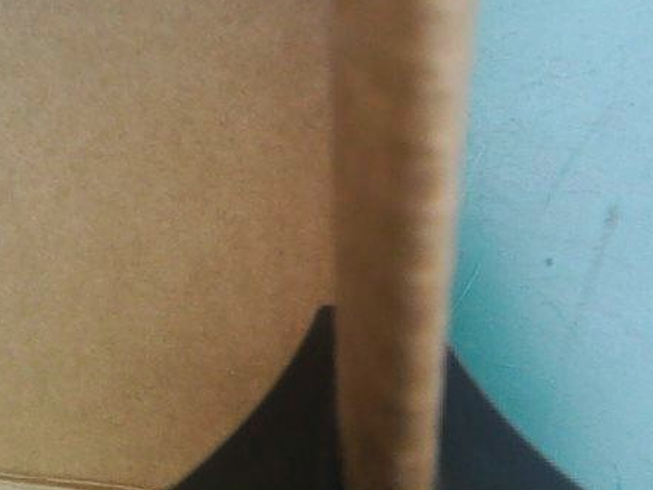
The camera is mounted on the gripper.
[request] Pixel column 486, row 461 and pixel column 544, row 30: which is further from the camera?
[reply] pixel column 544, row 30
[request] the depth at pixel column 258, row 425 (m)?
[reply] 0.084 metres
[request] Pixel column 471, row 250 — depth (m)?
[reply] 0.370 metres
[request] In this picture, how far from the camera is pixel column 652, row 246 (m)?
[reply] 0.351 metres
